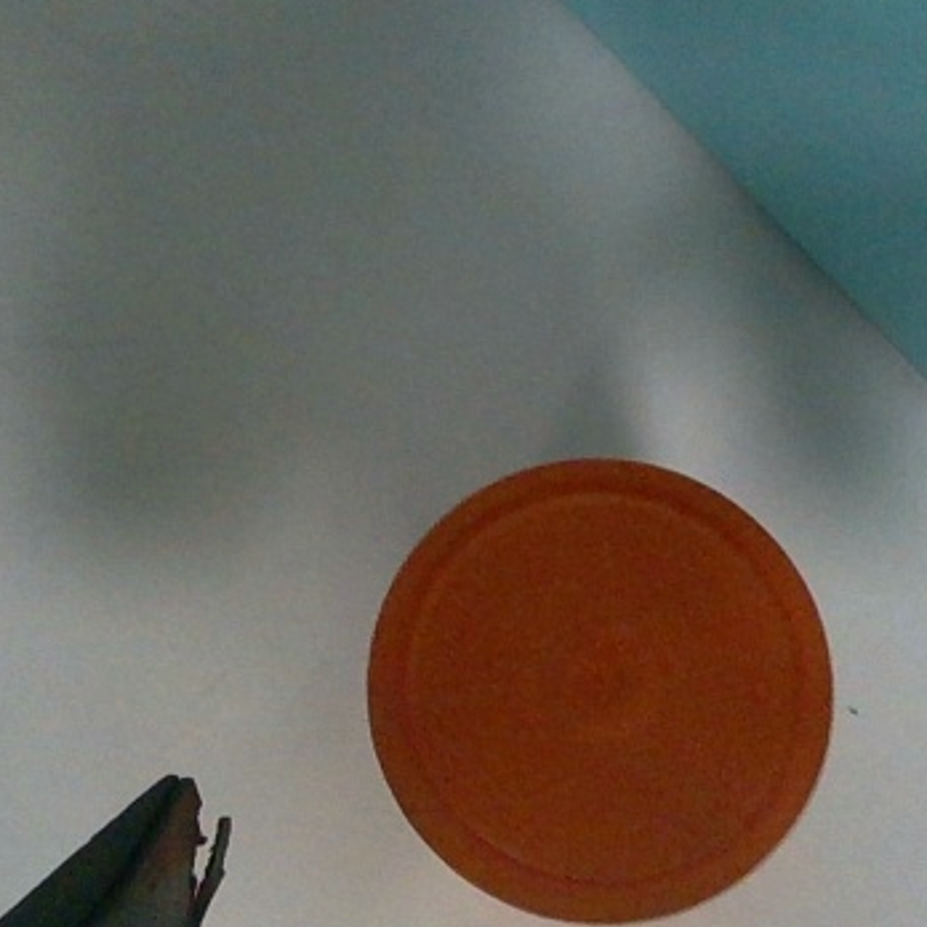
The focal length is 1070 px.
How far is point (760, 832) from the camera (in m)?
0.099
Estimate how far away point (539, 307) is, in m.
0.202
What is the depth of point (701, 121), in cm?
19.6
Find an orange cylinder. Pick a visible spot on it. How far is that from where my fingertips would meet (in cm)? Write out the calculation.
Where the fingertips would meet: pixel (582, 786), depth ≈ 10.0 cm
Orange cylinder: pixel (603, 685), depth ≈ 10.3 cm
Forward = object depth − fingertip depth = 10.3 − 10.0 = 0.3 cm
Right of the fingertips ≈ 0.2 cm
Down from the fingertips ≈ -0.9 cm
Distance = √(forward² + right² + down²) = √(0.3² + 0.2² + (-0.9)²) = 1.0 cm
